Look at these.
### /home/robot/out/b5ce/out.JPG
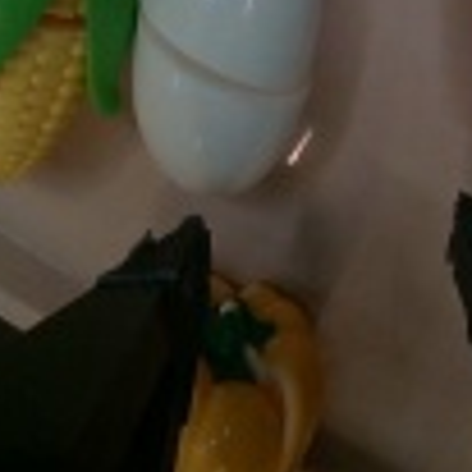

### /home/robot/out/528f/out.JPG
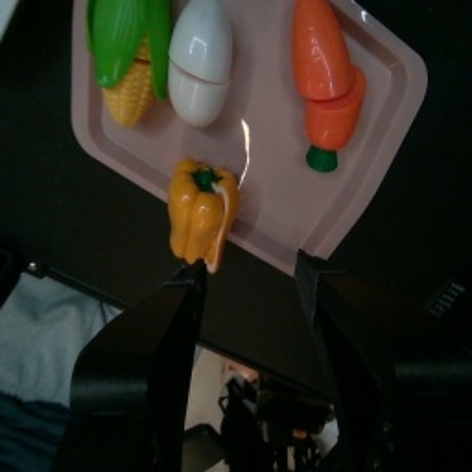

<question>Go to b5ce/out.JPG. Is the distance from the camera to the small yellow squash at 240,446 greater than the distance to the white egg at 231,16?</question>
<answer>Yes</answer>
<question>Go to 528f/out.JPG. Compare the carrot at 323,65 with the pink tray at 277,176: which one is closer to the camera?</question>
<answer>The carrot</answer>
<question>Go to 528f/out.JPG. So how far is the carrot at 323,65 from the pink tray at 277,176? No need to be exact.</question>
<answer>0.07 m</answer>
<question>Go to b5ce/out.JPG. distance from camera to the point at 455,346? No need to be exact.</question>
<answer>0.20 m</answer>
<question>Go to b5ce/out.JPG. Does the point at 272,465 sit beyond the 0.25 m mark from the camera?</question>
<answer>No</answer>
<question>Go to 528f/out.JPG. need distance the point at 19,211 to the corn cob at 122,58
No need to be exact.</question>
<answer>0.18 m</answer>
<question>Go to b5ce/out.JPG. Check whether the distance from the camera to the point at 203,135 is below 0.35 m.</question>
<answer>Yes</answer>
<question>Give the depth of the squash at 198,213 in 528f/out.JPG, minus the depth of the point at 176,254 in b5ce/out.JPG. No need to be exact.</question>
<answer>0.07 m</answer>
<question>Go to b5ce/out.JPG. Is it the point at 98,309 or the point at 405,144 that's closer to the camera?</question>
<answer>The point at 98,309</answer>
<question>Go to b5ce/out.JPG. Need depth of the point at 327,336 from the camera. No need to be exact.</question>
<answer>0.20 m</answer>
